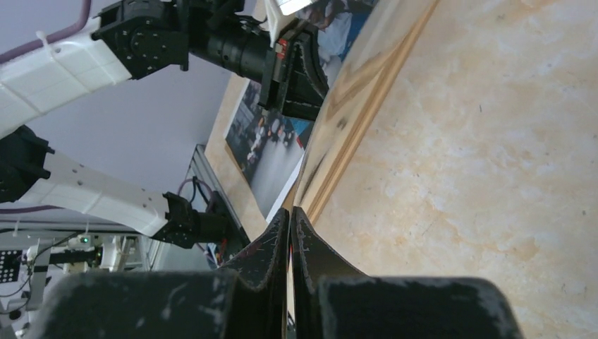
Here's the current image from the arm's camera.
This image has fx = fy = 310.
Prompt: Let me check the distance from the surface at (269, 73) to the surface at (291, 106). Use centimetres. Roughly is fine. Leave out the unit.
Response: 6

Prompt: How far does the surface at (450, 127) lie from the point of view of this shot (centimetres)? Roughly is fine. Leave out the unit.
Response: 30

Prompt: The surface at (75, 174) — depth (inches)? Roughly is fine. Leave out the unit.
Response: 17

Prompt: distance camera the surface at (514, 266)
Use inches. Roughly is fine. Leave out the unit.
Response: 9

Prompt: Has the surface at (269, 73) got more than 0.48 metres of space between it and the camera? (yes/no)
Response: no

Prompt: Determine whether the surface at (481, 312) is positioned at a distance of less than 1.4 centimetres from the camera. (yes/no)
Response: no

